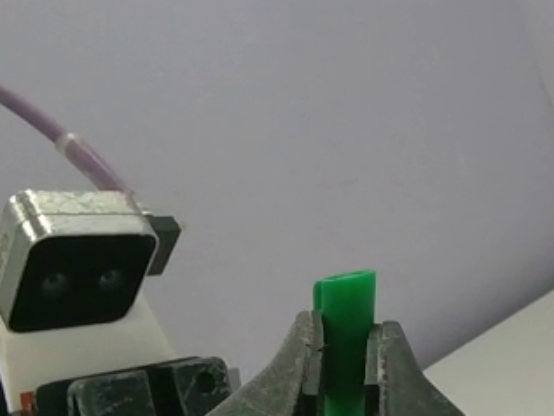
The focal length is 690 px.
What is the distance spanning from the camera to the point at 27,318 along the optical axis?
229 mm

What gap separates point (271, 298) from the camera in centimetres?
83.5

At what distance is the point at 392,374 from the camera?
0.343 ft

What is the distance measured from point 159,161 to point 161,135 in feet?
0.09

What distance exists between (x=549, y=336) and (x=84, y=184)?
554 millimetres

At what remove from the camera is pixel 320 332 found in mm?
134

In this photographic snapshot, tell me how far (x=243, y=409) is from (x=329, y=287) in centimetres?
4.8

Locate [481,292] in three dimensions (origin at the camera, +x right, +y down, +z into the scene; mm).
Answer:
(280, 116, 912)

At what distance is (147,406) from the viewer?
0.22 metres

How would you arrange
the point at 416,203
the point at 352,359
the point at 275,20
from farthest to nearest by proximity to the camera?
1. the point at 416,203
2. the point at 275,20
3. the point at 352,359

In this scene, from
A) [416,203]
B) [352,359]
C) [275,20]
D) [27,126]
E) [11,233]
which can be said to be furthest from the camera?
[416,203]

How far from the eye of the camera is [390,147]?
0.85m

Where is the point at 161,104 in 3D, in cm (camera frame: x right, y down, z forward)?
(-12.1, -11.1, 77.9)

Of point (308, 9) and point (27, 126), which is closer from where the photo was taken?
point (27, 126)

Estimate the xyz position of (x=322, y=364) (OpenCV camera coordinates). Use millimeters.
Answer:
(8, 28, 124)

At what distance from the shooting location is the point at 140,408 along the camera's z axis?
218 millimetres

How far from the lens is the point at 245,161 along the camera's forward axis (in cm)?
81.0

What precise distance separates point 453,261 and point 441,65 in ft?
0.84

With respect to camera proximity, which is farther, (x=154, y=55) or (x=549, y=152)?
(x=549, y=152)

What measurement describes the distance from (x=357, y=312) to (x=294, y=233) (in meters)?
0.69

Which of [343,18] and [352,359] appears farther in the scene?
[343,18]

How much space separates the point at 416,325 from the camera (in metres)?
0.89

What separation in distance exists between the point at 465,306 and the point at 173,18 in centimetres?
51.3
